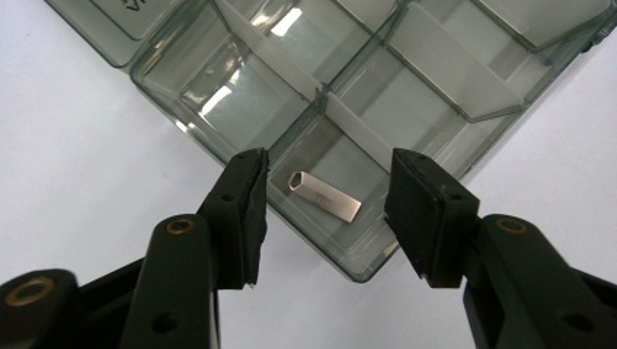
> How far does the small silver metal stick extend at its longest (m)? Digits only.
0.039
> How much jaw opening does the small silver metal stick require (m)? Digits only.
0.012
